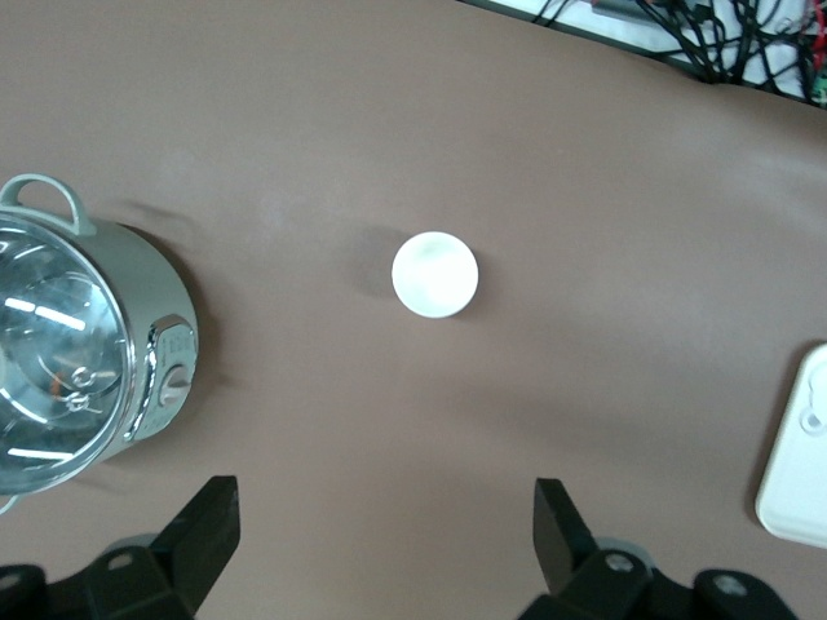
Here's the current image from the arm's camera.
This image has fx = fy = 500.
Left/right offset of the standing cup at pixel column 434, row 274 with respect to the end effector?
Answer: Right by 1.0 inches
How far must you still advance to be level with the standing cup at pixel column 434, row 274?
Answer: Approximately 12.2 inches
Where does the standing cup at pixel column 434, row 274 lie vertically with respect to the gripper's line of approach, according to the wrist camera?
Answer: Up by 2.9 inches
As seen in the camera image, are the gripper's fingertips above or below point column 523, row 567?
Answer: Above
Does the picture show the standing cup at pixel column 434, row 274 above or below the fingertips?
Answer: Above
